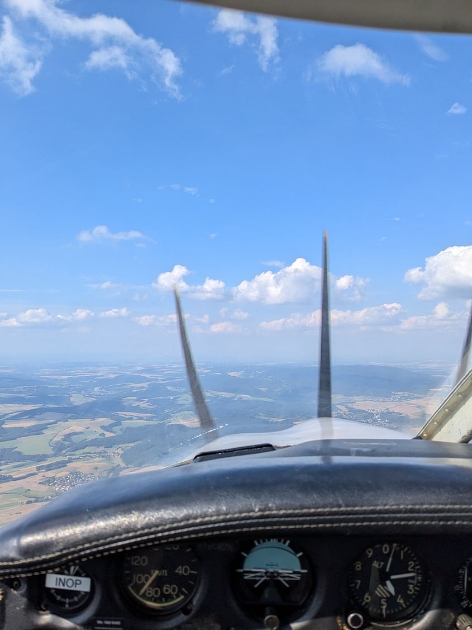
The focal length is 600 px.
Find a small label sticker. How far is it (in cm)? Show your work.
Position in the image: (68, 582)
Edges: (46, 579), (91, 585)
Size in the image = sqrt((91 - 46)^2 + (585 - 579)^2) = 45 px
True size: about 4.2 cm
Depth = focal length * true size / size in the image = 600 * 4.2 / 45 = 56.0 cm
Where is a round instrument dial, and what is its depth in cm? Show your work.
Position in the image: (388, 582)
Edges: (362, 553), (415, 613)
Size in the image = sqrt((415 - 362)^2 + (613 - 553)^2) = 80 px
True size: about 7.5 cm
Depth = focal length * true size / size in the image = 600 * 7.5 / 80 = 56.2 cm
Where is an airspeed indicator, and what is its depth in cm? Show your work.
Position in the image: (161, 577)
Edges: (124, 584), (198, 570)
Size in the image = sqrt((198 - 124)^2 + (584 - 570)^2) = 75 px
True size: about 7.1 cm
Depth = focal length * true size / size in the image = 600 * 7.1 / 75 = 56.8 cm
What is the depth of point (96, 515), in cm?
51.7
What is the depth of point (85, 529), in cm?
50.9
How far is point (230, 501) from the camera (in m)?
0.514
